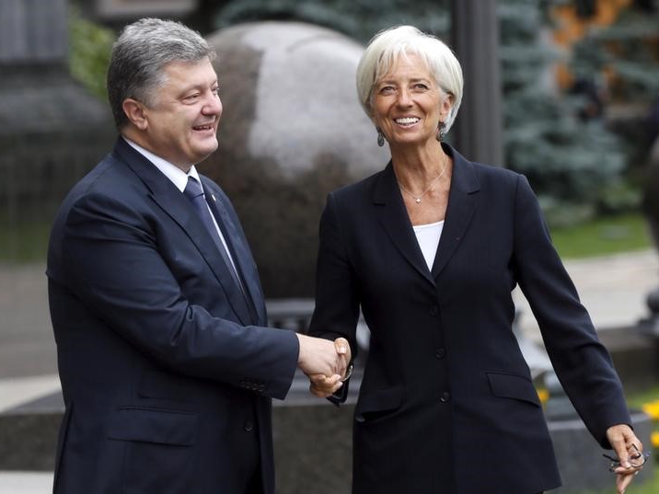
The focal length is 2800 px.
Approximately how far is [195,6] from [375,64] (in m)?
39.5

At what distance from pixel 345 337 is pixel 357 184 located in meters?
0.42

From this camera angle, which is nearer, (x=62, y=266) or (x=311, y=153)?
(x=62, y=266)

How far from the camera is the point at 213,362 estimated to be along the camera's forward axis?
21.7ft

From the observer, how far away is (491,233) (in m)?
7.19

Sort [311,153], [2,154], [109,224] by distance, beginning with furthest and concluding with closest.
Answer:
[2,154]
[311,153]
[109,224]

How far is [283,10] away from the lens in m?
36.0

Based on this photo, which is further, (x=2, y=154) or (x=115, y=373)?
(x=2, y=154)

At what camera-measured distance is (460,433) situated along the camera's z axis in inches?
281

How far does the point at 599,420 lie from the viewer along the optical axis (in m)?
7.20

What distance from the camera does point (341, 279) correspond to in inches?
292

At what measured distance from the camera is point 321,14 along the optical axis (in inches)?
1401

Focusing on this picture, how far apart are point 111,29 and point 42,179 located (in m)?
23.2

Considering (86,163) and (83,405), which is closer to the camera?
(83,405)

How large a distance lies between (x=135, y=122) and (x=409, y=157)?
82 centimetres

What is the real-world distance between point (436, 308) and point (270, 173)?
5288 mm

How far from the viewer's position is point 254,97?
41.0ft

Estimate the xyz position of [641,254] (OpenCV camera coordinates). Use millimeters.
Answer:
(3556, 84, 31812)

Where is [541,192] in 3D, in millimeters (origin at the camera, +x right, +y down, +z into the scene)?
(2953, -756, 38906)

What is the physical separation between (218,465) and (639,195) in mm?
33758

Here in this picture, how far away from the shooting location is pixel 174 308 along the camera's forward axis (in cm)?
657

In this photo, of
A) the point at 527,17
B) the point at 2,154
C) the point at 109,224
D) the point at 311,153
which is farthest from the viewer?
the point at 527,17

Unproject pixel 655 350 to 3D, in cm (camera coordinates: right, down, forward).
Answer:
(206, 65, 1766)
